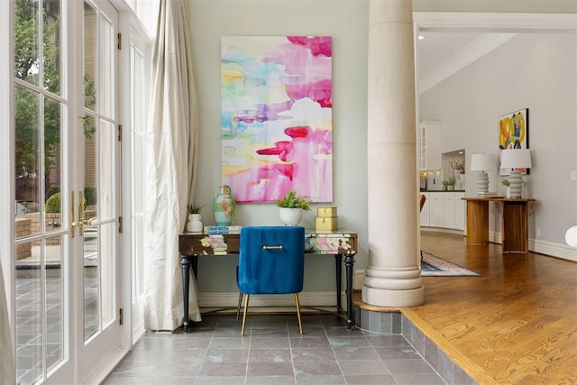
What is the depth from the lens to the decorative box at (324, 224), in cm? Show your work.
Edges: (314, 224), (337, 224)
Actual span across the line of sight ≈ 19.0 cm
Span in pixels = 337 − 314 = 23 px
Focal length ≈ 490 px
Distance from the camera = focal length × actual span / span in pixels = 490 × 19.0 / 23 = 404.8 cm
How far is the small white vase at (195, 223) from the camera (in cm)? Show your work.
Edges: (194, 213), (194, 232)
Actual span across the line of sight ≈ 15.5 cm
Span in pixels = 232 − 213 = 19 px
Distance from the camera = focal length × actual span / span in pixels = 490 × 15.5 / 19 = 399.7 cm
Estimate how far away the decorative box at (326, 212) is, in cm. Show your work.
Edges: (317, 212), (337, 212)
Actual span across the line of sight ≈ 16.5 cm
Span in pixels = 337 − 317 = 20 px
Distance from the camera = focal length × actual span / span in pixels = 490 × 16.5 / 20 = 404.2 cm
